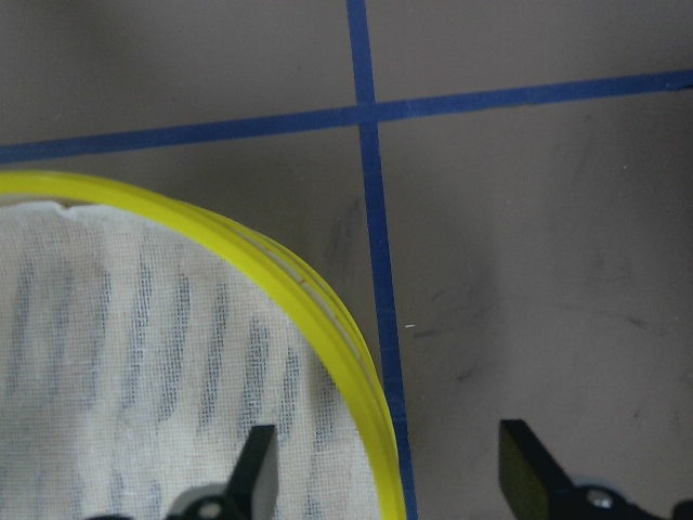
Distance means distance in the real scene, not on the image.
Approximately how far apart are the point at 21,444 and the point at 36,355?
0.032 meters

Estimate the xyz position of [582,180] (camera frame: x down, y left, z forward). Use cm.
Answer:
(-4.0, -12.1, 26.4)

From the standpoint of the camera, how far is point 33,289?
0.565 feet

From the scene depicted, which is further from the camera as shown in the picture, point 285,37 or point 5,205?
point 285,37

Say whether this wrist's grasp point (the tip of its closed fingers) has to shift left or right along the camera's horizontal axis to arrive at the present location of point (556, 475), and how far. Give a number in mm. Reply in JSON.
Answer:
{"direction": "right", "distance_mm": 37}

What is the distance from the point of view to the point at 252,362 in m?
0.172

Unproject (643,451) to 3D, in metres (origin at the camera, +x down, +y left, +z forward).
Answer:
(0.102, -0.152, 0.261)

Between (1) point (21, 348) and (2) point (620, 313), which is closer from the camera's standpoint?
(1) point (21, 348)

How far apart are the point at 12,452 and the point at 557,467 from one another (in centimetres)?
17.8

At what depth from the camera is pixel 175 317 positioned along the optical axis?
17.2 centimetres

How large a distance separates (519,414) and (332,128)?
180mm

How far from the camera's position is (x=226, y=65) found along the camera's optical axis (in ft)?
0.875

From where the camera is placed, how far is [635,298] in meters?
0.262

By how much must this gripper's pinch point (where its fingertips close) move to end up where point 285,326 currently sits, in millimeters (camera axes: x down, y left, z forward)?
(-36, 34, 11)

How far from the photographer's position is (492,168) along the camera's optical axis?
0.264m

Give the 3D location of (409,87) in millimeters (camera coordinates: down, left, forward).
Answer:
(-90, -30, 266)

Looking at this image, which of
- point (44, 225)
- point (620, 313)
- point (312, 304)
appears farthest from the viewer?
point (620, 313)

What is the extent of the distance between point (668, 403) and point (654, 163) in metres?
0.127

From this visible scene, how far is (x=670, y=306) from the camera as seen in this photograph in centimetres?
26.2

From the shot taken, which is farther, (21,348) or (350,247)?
(350,247)

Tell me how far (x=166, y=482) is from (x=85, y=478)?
2.9 cm

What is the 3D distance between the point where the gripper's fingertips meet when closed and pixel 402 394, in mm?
105

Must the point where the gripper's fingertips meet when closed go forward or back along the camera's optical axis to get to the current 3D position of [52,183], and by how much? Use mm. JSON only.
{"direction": "back", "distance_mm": 18}

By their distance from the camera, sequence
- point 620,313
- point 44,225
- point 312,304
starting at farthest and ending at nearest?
point 620,313 > point 44,225 > point 312,304

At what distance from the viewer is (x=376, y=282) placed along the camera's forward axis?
0.264 metres

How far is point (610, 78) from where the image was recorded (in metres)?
0.265

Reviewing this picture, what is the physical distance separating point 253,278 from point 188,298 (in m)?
0.046
